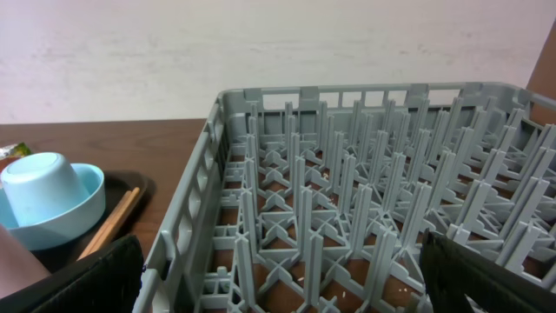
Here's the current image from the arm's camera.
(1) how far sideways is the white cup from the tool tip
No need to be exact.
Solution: left: 24 cm
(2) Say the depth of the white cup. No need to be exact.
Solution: 28 cm
